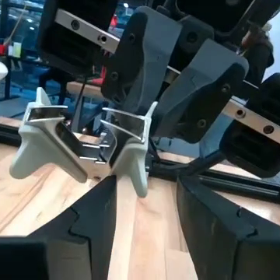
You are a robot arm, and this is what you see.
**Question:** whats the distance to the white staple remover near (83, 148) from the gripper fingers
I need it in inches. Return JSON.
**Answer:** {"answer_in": 1.3}

